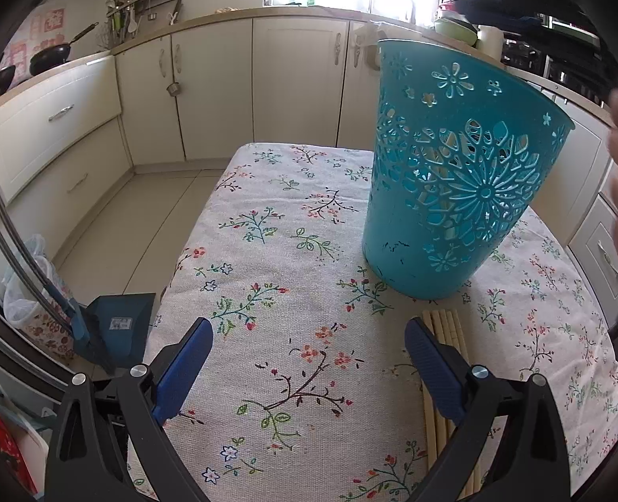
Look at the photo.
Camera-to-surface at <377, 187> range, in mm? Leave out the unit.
151
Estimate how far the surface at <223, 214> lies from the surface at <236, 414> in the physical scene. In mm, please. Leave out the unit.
169
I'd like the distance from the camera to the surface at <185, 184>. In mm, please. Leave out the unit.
1047
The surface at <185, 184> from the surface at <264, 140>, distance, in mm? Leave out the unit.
437
